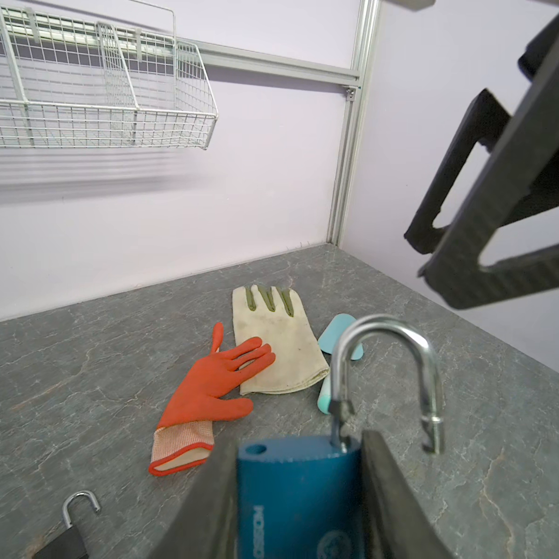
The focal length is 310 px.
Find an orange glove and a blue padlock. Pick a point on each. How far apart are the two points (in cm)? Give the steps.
Orange glove: pixel (182, 435), depth ≈ 34.2 cm
Blue padlock: pixel (297, 474), depth ≈ 8.7 cm
Difference in the image plane ≈ 16.5 cm
Depth difference = 34.2 - 8.7 = 25.5 cm
Distance = √(difference in the image plane² + depth difference²) = √(16.5² + 25.5²) = 30.4 cm
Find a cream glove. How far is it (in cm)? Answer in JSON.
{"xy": [269, 313], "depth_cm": 55.3}
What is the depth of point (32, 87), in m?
0.438
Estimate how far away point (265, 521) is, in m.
0.086
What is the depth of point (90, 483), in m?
0.311
